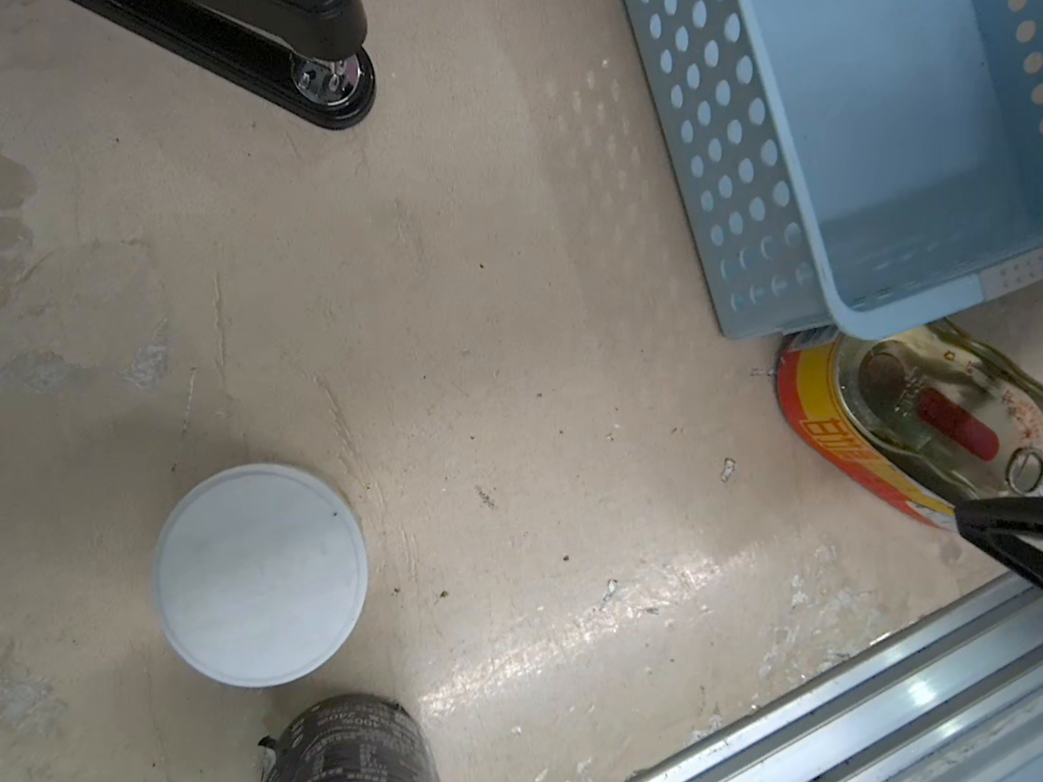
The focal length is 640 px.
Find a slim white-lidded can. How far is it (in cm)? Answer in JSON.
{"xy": [261, 588], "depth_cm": 19.8}
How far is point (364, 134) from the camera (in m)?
0.277
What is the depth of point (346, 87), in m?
0.267
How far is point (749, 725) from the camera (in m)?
0.312
